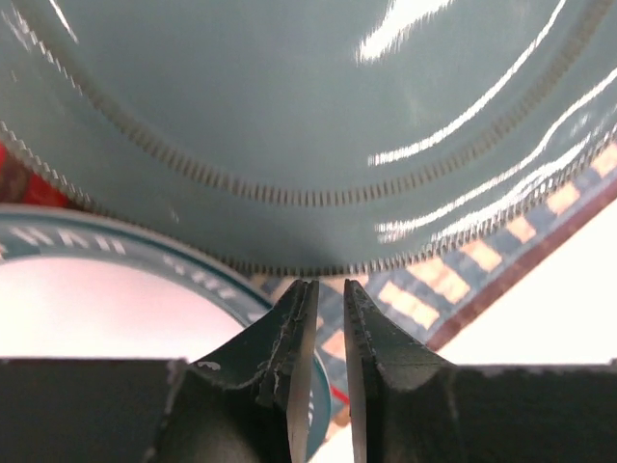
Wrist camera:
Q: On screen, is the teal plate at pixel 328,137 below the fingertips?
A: No.
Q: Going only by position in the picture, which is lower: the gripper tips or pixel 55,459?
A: In the picture, pixel 55,459 appears lower than the gripper tips.
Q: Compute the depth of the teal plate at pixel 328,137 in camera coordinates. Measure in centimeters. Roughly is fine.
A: Close to 14cm.
